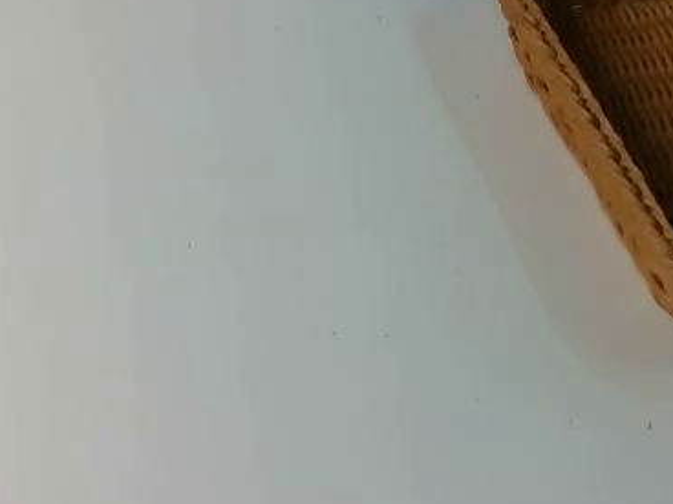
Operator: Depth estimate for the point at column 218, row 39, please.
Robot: That's 64.7 cm.
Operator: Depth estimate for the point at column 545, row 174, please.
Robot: That's 56.6 cm.
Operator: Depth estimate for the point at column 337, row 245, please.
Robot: That's 53.3 cm.
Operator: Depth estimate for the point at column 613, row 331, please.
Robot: That's 49.5 cm.
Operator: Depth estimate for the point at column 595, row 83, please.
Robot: That's 60.8 cm.
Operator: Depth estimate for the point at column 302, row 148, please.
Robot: That's 58.1 cm.
